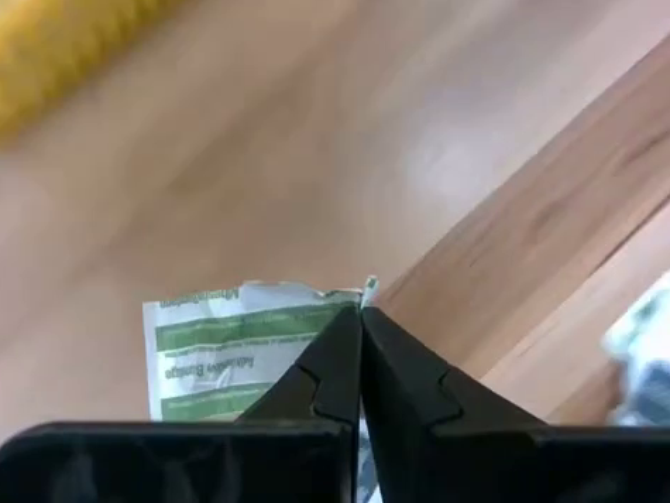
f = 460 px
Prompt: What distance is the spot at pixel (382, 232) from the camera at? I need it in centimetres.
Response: about 14.5 centimetres

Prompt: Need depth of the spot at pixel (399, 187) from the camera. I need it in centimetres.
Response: about 14.5 centimetres

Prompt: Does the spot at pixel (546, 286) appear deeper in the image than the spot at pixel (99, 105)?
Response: yes

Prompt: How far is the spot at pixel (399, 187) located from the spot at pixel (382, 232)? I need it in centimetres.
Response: about 1.5 centimetres

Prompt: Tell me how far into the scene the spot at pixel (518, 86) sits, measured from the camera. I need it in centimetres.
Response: about 14.8 centimetres

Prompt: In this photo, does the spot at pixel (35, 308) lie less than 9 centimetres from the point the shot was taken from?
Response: no

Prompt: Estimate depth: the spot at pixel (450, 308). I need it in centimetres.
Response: about 14.9 centimetres

